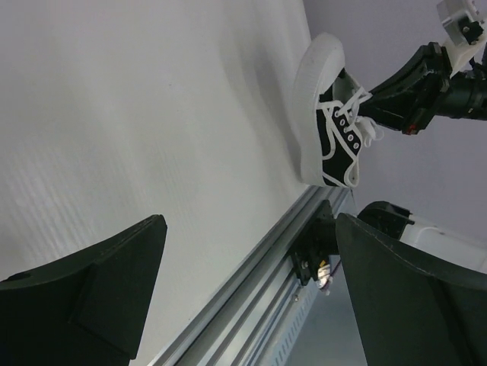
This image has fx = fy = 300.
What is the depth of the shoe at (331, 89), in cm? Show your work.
Physical size ≈ 20.8 cm
Edge pixels: (322, 33), (347, 187)
Size in the image = √((347 − 322)² + (187 − 33)²) = 156 px
Depth = focal length × physical size ÷ size in the image = 300 × 20.8 ÷ 156 = 40.0 cm
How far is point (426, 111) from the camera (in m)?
0.371
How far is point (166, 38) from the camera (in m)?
0.279
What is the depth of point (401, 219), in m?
0.431
